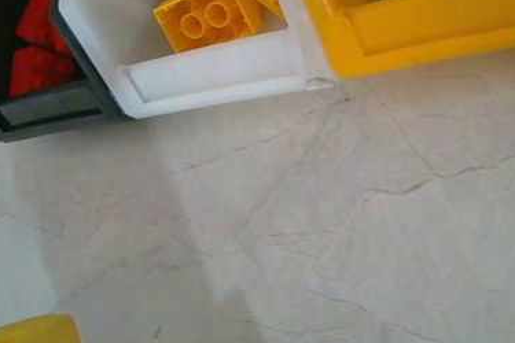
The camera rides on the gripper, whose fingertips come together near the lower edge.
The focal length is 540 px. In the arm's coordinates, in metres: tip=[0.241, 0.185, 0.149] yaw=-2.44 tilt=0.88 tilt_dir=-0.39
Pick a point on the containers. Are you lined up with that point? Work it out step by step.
Containers: at (212, 74)
Where the gripper would land if it went straight down: (477, 315)
Error right in the picture ≈ -0.100 m
Error up in the picture ≈ 0.107 m
Picture right, in the arm's axes = (cos(yaw), sin(yaw)) = (cos(-2.44), sin(-2.44)) = (-0.764, -0.645)
Picture up, in the arm's axes = (-sin(yaw), cos(yaw)) = (0.645, -0.764)
Move = error right · picture right + error up · picture up = -0.100 · (-0.764, -0.645) + 0.107 · (0.645, -0.764) = (0.145, -0.017) m
Goal = tip + move = (0.241, 0.185) + (0.145, -0.017) = (0.386, 0.168) m
Distance to move = √(0.145² + (-0.017)²) = 0.146 m
Lined up (within 0.02 m)? 0.146 ≥ 0.02, so no
